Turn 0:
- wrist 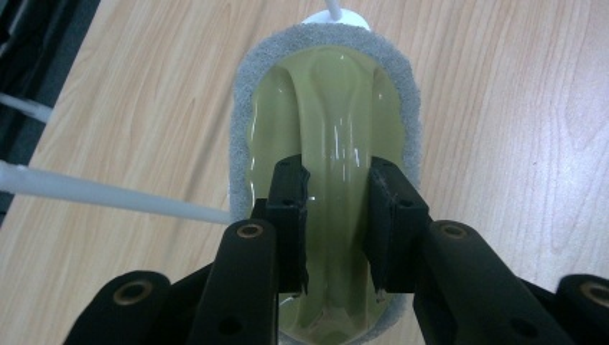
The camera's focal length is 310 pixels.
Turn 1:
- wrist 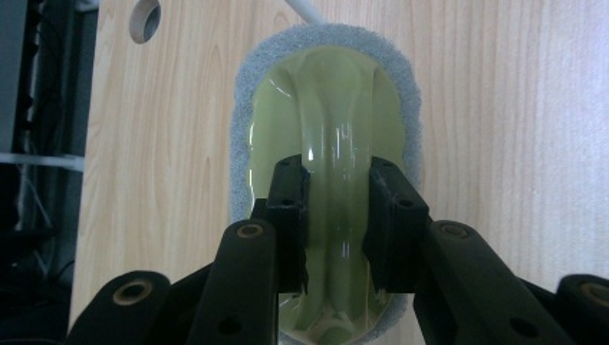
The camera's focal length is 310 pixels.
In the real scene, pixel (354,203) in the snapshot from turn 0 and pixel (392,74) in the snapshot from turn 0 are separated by six centimetres, point to point.
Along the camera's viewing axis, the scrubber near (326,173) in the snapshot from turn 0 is ten centimetres out.
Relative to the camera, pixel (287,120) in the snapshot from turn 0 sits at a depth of eleven centimetres.
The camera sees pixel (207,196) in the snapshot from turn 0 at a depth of twenty-six centimetres.
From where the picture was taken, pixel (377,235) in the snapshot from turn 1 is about nine centimetres away.
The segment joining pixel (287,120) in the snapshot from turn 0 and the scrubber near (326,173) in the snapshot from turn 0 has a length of three centimetres.
